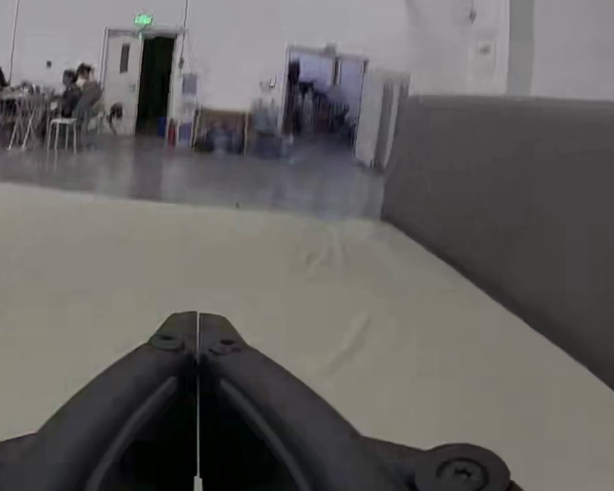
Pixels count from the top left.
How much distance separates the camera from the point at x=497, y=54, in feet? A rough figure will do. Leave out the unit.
23

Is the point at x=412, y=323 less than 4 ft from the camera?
yes

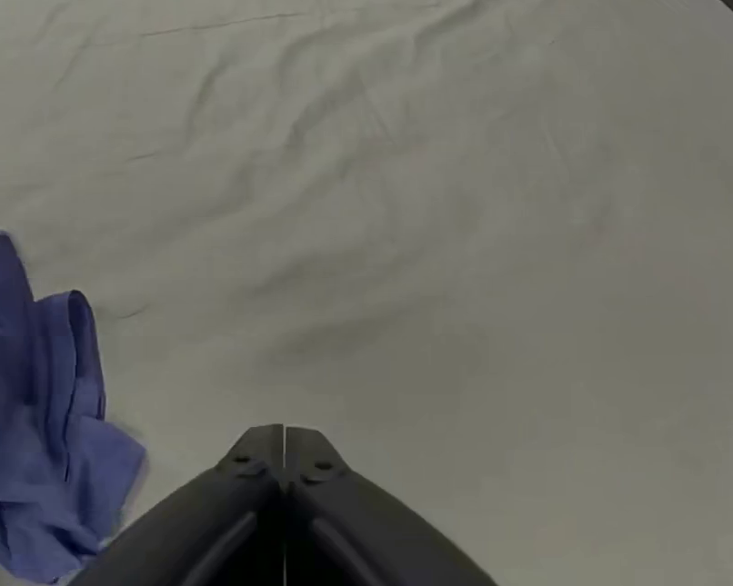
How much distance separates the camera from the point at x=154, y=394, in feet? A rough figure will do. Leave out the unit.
1

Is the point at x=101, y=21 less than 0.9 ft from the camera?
no

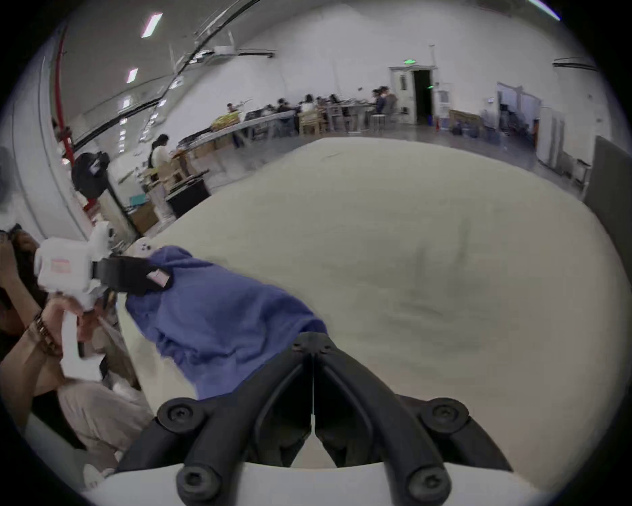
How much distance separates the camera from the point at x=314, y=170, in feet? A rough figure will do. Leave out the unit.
2

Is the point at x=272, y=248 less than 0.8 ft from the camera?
no

